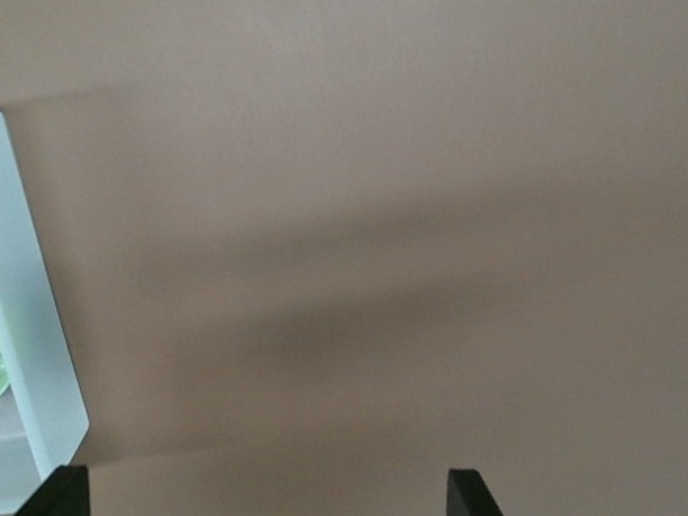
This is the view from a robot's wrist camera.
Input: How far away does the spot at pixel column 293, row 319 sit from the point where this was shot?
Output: 0.534 m, roughly.
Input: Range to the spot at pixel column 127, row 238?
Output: Close to 0.511 m.
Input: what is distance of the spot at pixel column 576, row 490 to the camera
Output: Maybe 0.586 m.
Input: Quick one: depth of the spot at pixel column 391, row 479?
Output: It's 0.580 m away.
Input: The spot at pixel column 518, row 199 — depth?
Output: Maybe 0.509 m.
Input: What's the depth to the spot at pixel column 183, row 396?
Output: The camera is 0.554 m from the spot at pixel column 183, row 396.
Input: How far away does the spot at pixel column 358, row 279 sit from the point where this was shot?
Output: Depth: 0.526 m.
